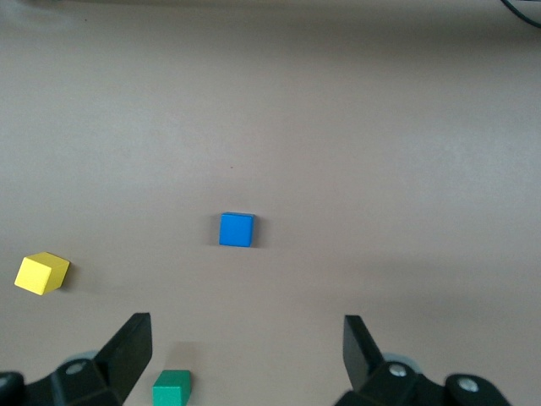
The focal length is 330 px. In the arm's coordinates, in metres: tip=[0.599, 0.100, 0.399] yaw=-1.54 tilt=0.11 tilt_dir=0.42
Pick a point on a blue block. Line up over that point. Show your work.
Blue block: pixel (237, 224)
Going straight down, the gripper lands at: (273, 234)
Offset right in the picture ≈ -0.054 m
Offset up in the picture ≈ 0.022 m
Picture right, in the arm's axes = (cos(yaw), sin(yaw)) = (cos(-1.54), sin(-1.54)) = (0.031, -1.000)
Picture up, in the arm's axes = (-sin(yaw), cos(yaw)) = (1.000, 0.031)
Move = offset right · picture right + offset up · picture up = -0.054 · (0.031, -1.000) + 0.022 · (1.000, 0.031) = (0.020, 0.055) m
New position = tip + move = (0.599, 0.100) + (0.020, 0.055) = (0.619, 0.155) m
Length of the move = √(0.020² + 0.055²) = 0.059 m
Lined up already (within 0.02 m)? 0.059 ≥ 0.02, so no
